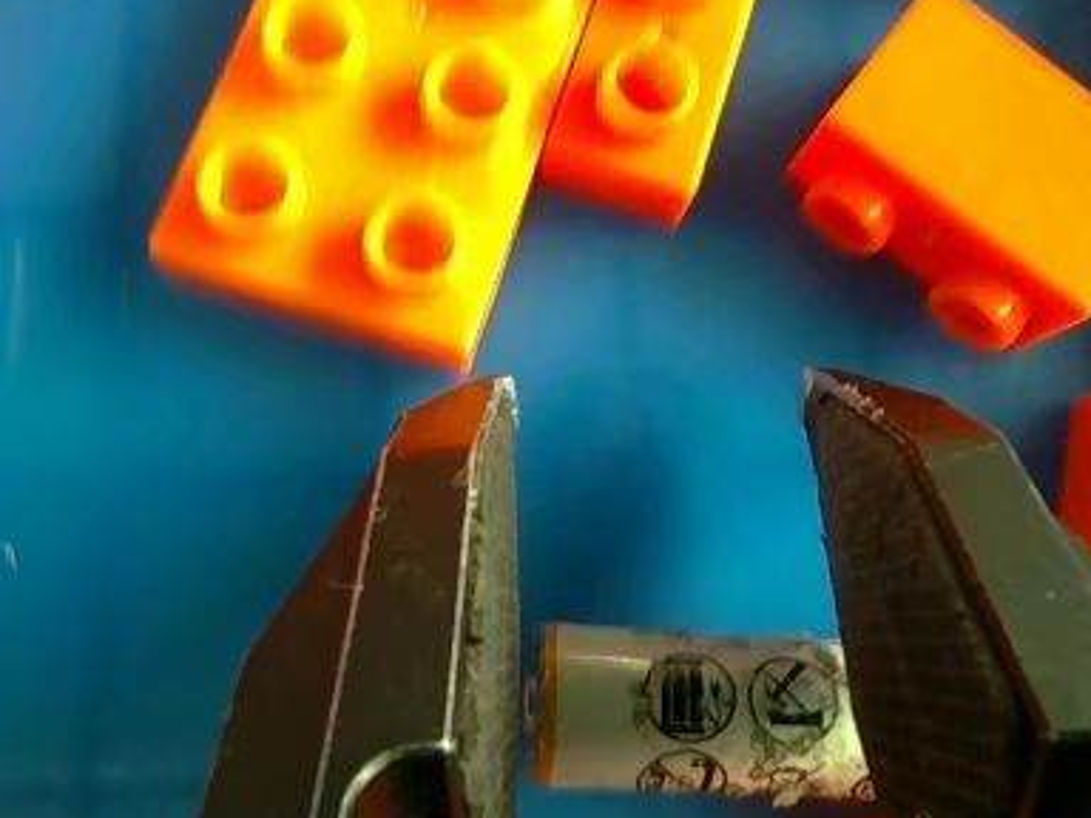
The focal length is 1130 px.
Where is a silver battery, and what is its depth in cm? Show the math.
Position in the image: (640, 708)
Edge pixels: (701, 789), (708, 636)
Span in pixels = √((708 − 701)² + (789 − 636)²) = 153 px
Physical span ≈ 1.3 cm
Depth = focal length × physical span ÷ span in pixels = 1130 × 1.3 ÷ 153 = 9.6 cm
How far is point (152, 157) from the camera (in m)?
0.112
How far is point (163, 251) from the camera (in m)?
0.101
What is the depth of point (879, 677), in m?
0.079
